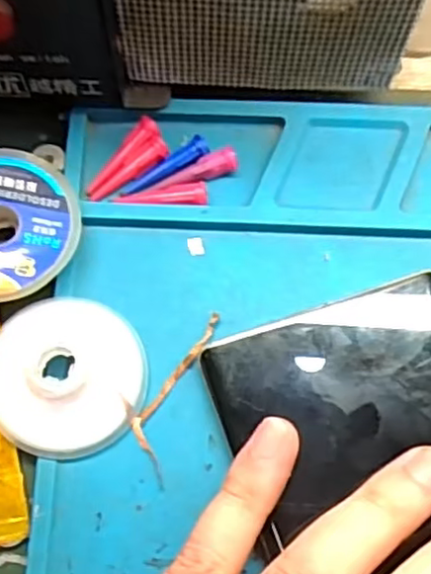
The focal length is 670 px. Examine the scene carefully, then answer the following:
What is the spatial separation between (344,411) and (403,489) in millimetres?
28

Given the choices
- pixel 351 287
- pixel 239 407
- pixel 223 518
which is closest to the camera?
pixel 223 518

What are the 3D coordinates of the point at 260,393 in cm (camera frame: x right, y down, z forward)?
(1.2, 2.9, 17.9)

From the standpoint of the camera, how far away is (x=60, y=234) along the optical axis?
193 millimetres

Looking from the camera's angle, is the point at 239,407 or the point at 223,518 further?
the point at 239,407

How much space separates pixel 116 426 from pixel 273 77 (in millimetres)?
114

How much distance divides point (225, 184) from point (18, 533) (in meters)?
0.117

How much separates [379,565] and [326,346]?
0.200 feet

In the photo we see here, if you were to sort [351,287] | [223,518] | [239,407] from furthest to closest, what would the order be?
1. [351,287]
2. [239,407]
3. [223,518]

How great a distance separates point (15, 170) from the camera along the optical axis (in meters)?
0.201

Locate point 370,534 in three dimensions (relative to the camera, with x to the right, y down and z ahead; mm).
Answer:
(36, 57, 148)

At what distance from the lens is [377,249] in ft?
0.664

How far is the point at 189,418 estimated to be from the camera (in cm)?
18.5

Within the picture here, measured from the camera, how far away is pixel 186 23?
196 mm

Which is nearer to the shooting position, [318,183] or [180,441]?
[180,441]

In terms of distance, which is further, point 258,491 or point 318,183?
point 318,183

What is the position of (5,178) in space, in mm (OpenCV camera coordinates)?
(-60, -30, 199)

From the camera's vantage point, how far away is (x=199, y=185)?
206 mm

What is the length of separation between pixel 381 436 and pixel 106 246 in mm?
95

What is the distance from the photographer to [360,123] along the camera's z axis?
0.214 m

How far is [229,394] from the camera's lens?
7.06 inches

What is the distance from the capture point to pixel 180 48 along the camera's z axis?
8.04 inches

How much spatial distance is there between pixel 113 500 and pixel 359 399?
72mm
